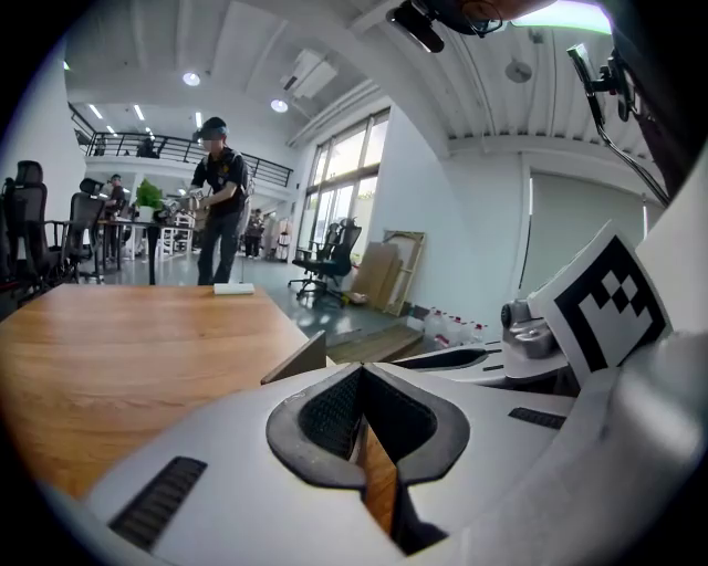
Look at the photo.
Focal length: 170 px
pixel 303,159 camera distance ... 15.8 feet
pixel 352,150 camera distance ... 12.1 feet
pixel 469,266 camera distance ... 5.8 feet
